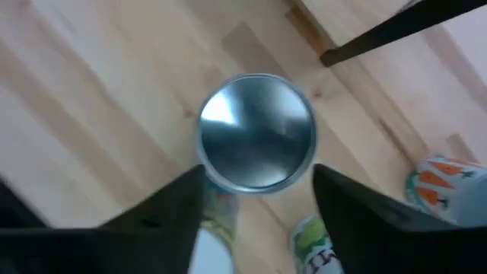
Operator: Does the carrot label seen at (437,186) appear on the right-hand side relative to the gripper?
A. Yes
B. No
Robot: A
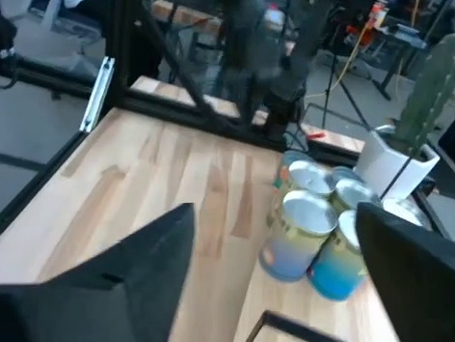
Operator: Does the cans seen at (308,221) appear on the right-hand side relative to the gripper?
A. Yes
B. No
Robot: A
